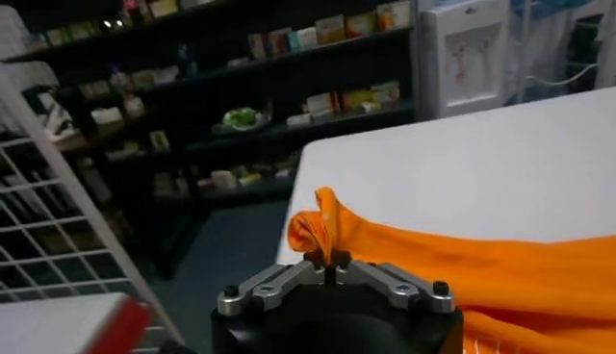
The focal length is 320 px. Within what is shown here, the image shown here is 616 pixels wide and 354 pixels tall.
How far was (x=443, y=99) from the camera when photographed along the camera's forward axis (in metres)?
1.531

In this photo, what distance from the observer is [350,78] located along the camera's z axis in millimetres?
1862

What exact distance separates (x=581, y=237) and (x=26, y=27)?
8.774ft

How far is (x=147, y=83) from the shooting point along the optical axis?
1.867 m

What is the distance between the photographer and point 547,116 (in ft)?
1.641

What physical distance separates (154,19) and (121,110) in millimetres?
502

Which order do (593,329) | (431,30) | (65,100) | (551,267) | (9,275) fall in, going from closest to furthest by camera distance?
(593,329) < (551,267) < (65,100) < (431,30) < (9,275)

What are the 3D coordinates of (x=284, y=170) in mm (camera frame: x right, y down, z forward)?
(-161, -51, 2011)

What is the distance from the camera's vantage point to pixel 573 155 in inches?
15.82

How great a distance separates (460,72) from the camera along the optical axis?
147.4 centimetres

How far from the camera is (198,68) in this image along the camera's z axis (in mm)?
1736

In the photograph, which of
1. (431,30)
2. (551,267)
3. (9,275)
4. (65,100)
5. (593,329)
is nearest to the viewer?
(593,329)

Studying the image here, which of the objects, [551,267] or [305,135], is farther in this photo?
[305,135]

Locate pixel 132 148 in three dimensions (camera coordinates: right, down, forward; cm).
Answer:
(-117.0, -19.9, 207.1)

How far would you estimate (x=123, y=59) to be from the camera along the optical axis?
6.310 ft

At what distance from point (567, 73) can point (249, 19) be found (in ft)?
5.736

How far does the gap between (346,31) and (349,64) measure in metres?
0.200

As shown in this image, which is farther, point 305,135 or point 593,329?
point 305,135

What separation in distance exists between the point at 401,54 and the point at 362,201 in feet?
5.242

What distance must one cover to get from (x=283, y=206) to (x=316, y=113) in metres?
0.588

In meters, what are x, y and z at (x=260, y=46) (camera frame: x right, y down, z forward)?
(-0.278, -0.742, 1.771)

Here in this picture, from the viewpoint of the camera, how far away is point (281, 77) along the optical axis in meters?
1.889

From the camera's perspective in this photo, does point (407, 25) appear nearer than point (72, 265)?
Yes
